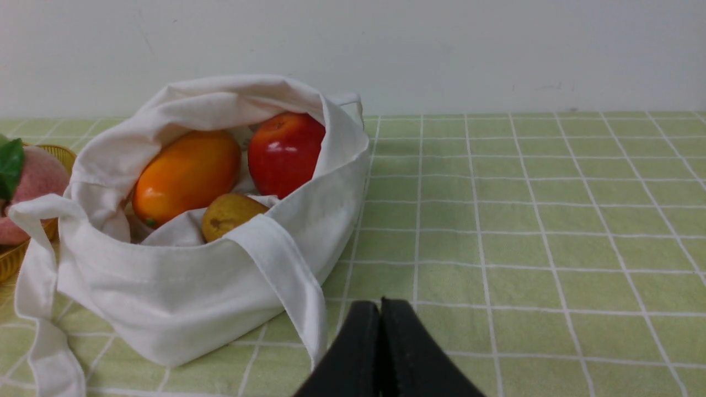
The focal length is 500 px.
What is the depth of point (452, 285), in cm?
34.3
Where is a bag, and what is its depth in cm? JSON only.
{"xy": [182, 298], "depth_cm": 27.8}
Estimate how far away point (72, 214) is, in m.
0.296
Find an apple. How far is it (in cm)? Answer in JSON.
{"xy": [284, 151], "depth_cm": 38.6}
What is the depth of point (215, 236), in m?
0.343
